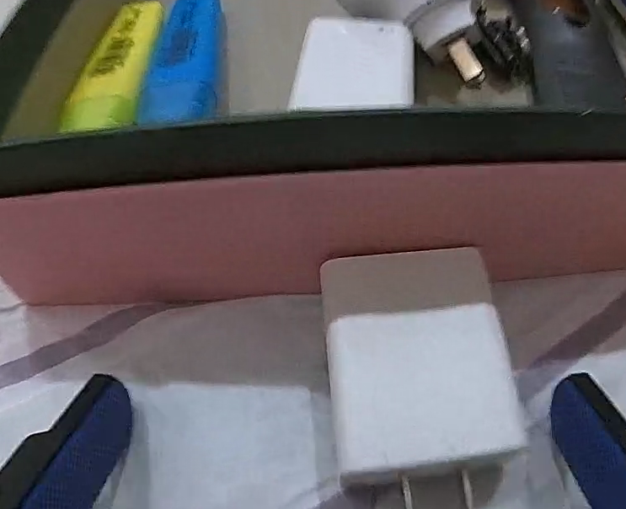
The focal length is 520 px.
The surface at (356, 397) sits 10.1 centimetres from the camera.
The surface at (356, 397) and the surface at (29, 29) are 14.0 centimetres apart.
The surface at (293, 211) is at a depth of 10.6 centimetres.
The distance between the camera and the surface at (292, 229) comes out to 11.0 centimetres.
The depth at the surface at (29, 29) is 13.2 centimetres.
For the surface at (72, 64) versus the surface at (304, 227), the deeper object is the surface at (72, 64).
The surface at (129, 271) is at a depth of 12.1 centimetres.
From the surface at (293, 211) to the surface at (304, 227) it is 0.6 centimetres.
